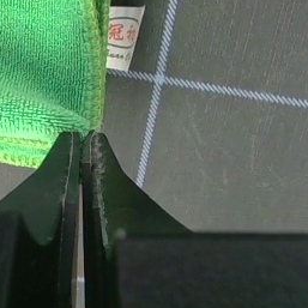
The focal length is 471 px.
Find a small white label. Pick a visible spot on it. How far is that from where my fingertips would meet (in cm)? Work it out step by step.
Where the fingertips would meet: pixel (81, 146), depth ≈ 14.9 cm
Small white label: pixel (124, 37), depth ≈ 18.2 cm
Forward = object depth − fingertip depth = 18.2 − 14.9 = 3.3 cm
Right of the fingertips ≈ 1.6 cm
Down from the fingertips ≈ -3.8 cm
Straight-line distance = √(forward² + right² + down²) = √(3.3² + 1.6² + (-3.8)²) = 5.3 cm
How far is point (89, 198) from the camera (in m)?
0.094
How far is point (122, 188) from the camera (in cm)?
9.7
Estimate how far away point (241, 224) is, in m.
0.201
